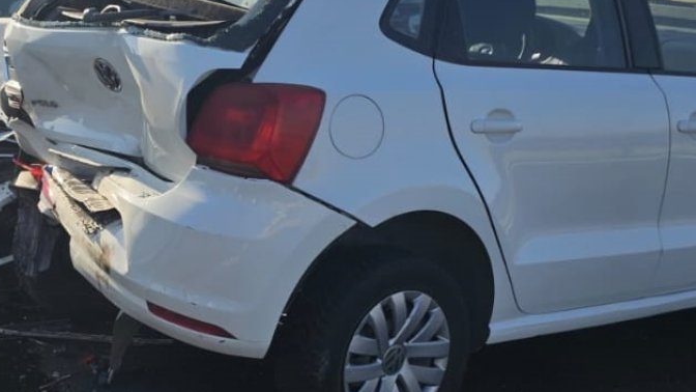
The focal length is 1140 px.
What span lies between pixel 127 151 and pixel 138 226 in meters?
0.33

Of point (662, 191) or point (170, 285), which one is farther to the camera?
point (662, 191)

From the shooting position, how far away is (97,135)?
12.9ft

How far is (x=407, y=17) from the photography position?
3.75 metres

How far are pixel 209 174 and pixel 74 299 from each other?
146 cm

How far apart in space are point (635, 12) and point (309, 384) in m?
1.94

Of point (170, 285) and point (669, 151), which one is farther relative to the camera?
point (669, 151)

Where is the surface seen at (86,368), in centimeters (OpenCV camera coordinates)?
(-103, 68, 446)

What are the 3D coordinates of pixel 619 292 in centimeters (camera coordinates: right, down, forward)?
(103, 36, 441)

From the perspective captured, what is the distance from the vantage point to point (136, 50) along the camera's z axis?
3636 millimetres

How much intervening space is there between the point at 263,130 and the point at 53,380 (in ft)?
5.17

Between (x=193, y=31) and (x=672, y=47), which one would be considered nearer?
(x=193, y=31)

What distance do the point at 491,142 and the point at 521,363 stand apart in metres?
1.33

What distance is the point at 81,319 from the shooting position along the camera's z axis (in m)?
4.91

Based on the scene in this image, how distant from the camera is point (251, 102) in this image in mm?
3410

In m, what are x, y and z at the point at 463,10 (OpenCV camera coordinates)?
(0.39, -0.63, 3.91)

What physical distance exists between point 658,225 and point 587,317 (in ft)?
1.53

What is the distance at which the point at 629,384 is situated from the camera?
4636 mm

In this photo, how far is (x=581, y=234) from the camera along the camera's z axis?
13.8 feet

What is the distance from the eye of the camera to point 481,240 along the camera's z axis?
3.91 m

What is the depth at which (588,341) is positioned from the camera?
513 centimetres
